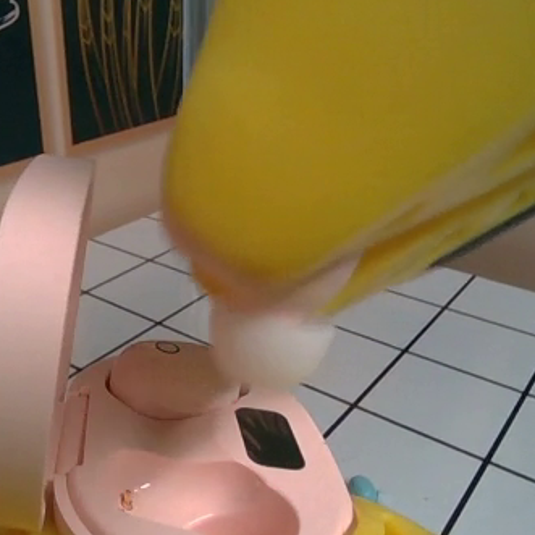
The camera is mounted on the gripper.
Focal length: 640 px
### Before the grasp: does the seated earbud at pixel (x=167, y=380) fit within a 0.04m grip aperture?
yes

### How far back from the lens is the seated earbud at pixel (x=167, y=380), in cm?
9.7cm

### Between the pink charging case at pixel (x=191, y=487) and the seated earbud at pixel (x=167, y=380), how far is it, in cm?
1.8cm

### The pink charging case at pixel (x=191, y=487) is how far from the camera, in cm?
8.5cm

